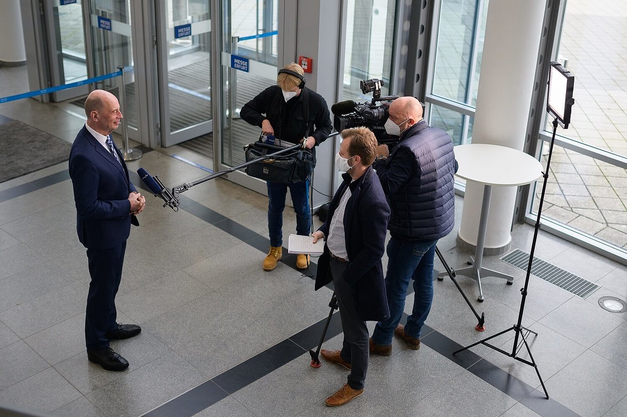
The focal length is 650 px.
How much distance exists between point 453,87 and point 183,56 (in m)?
3.37

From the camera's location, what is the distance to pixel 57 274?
17.6 feet

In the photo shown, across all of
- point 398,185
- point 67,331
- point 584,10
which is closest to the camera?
point 398,185

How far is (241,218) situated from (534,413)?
132 inches

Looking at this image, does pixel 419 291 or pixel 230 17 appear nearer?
pixel 419 291

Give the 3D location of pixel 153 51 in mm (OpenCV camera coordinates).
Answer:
(-1854, -1818, 7562)

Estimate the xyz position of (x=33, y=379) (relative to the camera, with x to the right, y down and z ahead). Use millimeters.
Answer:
(-1803, 1104, 4207)

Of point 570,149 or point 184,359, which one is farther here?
point 570,149

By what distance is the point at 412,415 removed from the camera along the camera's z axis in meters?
4.03

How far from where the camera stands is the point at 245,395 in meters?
4.13

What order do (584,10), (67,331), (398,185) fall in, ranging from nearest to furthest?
1. (398,185)
2. (67,331)
3. (584,10)

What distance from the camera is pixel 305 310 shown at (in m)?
5.03

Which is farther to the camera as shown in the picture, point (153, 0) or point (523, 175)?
point (153, 0)

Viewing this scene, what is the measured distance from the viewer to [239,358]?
4465mm

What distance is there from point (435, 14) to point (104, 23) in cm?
402

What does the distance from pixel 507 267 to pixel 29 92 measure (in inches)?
223

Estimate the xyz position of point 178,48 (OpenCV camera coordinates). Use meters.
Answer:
(-1.65, -1.94, 7.95)

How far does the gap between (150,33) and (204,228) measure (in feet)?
8.71

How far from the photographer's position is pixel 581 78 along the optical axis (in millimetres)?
6020

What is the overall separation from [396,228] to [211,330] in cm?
162

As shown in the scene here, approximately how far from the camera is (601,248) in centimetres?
604

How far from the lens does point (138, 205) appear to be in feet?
13.2

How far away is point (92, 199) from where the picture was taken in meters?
3.79
